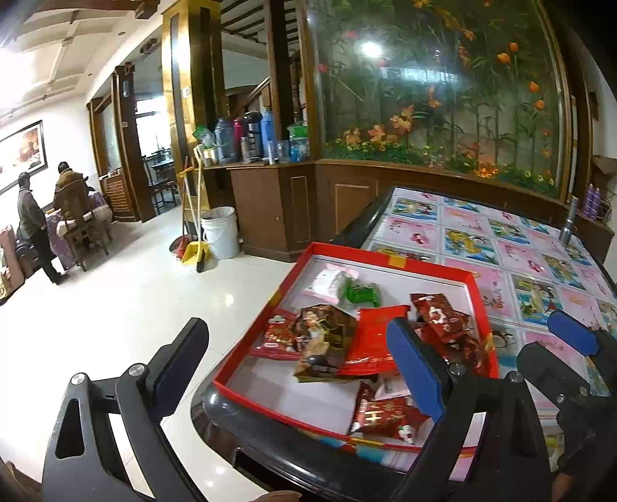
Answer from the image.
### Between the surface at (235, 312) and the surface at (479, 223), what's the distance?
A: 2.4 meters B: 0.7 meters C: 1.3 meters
C

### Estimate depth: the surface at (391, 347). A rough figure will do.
0.1 meters

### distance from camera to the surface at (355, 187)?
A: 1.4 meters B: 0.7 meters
A

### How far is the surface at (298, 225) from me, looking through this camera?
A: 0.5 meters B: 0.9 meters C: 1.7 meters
C

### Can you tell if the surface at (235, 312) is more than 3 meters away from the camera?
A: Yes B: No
B

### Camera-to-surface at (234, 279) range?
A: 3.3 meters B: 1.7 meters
B

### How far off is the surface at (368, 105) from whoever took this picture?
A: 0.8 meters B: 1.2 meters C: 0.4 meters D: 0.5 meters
B

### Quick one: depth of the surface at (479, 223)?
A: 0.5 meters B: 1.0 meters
A

